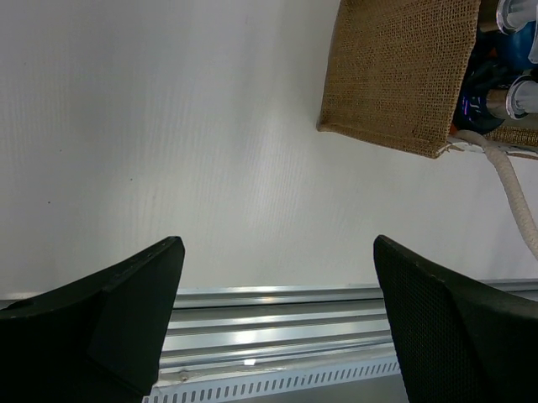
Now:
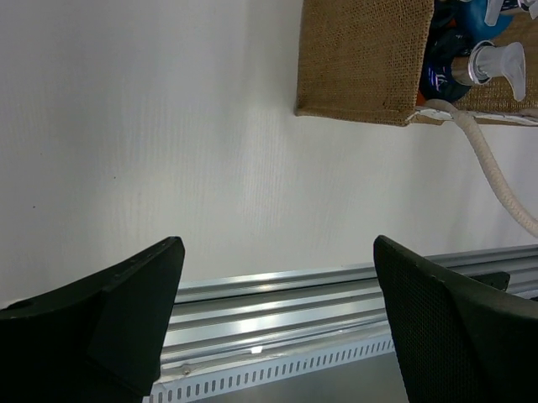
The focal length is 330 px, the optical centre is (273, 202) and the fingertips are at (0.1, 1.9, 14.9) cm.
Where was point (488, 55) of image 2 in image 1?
[529, 91]
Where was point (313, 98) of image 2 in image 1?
[338, 115]
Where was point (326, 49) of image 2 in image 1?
[356, 67]
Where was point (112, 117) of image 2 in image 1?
[134, 114]
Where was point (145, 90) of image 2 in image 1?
[170, 90]
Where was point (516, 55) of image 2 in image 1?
out of view
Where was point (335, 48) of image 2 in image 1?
[365, 67]
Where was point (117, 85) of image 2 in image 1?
[142, 82]
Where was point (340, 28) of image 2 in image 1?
[372, 49]
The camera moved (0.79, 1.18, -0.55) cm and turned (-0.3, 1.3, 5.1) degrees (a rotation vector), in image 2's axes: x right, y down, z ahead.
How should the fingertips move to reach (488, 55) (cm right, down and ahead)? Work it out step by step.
In image 1: (529, 91)
Lens distortion: small
With the camera's turn undone = (529, 91) rotated by (0.3, -1.3, -5.1) degrees = (507, 69)
Shift in x = 507 − 488 = 19 px
Pixels from centre = 507 − 273 = 234 px
Depth = (focal length × move right − pixels from centre × move ahead) ÷ shift = (330 × 0.79 − 234 × (-0.55)) ÷ 19 = (260.7 − (-128.7)) ÷ 19 = 389.4 ÷ 19 = 20.5 cm
Right of the camera ≈ 13.6 cm
Down from the camera ≈ -9.3 cm
From the fingertips = (right, down, depth) − fingertips = (13.6, -9.3, 20.5) − (0.1, 1.9, 14.9) = (13.5, -11.2, 5.6) cm
Would closing now pinch that exact spot? no
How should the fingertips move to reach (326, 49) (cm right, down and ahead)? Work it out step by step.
In image 1: (356, 67)
Lens distortion: small
With the camera's turn undone = (356, 67) rotated by (0.3, -1.3, -5.1) degrees = (336, 59)
Shift in x = 336 − 326 = 10 px
Pixels from centre = 336 − 273 = 63 px
Depth = (focal length × move right − pixels from centre × move ahead) ÷ shift = (330 × 0.79 − 63 × (-0.55)) ÷ 10 = (260.7 − (-34.65)) ÷ 10 = 295.35 ÷ 10 = 29.5 cm
Right of the camera ≈ 4.8 cm
Down from the camera ≈ -13.9 cm
From the fingertips = (right, down, depth) − fingertips = (4.8, -13.9, 29.5) − (0.1, 1.9, 14.9) = (4.7, -15.8, 14.6) cm
Would closing now pinch that exact spot? no
